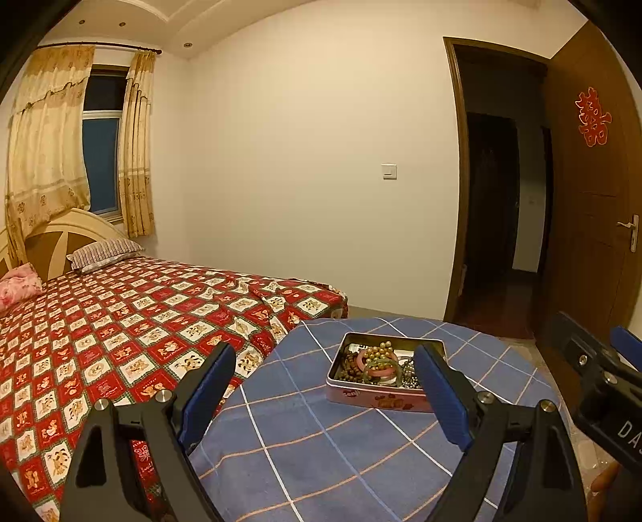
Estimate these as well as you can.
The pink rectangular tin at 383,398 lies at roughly 334 millimetres from the camera.
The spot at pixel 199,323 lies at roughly 578 millimetres from the camera.
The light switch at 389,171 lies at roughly 1395 millimetres from the camera.
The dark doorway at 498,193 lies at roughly 2338 millimetres from the camera.
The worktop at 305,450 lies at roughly 273 millimetres from the camera.
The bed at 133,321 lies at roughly 589 millimetres from the camera.
